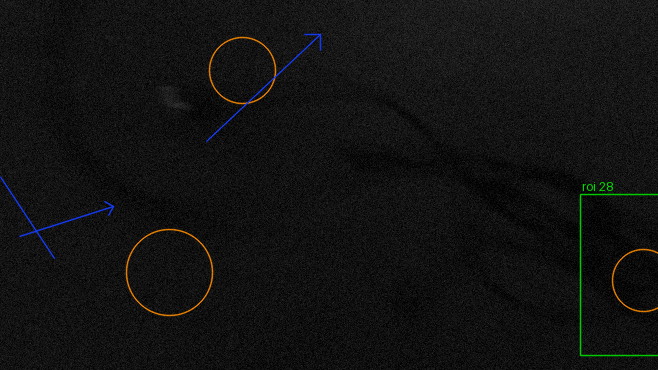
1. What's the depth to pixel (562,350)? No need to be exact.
About 20 inches
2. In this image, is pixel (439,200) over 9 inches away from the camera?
Yep
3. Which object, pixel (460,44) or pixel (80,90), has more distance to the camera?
Pixel (460,44)
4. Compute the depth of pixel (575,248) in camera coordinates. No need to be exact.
About 20 inches
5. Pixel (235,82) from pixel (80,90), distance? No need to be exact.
About 3 inches
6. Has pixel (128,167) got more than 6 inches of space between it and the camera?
Yep
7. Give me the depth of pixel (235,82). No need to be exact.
About 15 inches
